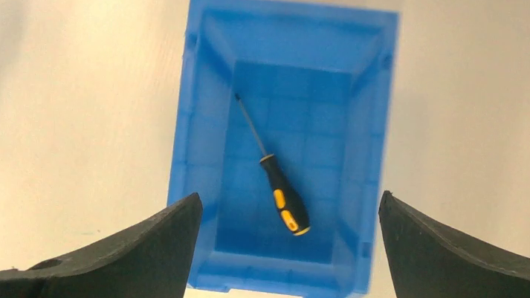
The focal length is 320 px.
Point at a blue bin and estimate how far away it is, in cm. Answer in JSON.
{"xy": [300, 56], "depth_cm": 30.4}
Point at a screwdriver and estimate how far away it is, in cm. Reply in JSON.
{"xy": [289, 204], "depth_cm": 31.2}
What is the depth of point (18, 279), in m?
0.052
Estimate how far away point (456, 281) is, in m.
0.081
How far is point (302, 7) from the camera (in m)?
0.236
